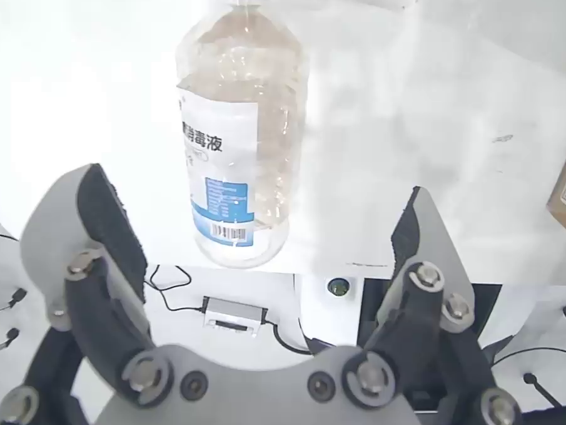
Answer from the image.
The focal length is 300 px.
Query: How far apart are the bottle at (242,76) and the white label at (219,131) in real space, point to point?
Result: 1.1 inches.
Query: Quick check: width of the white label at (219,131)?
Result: 1.5 inches.
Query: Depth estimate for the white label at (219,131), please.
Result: 5.7 inches.
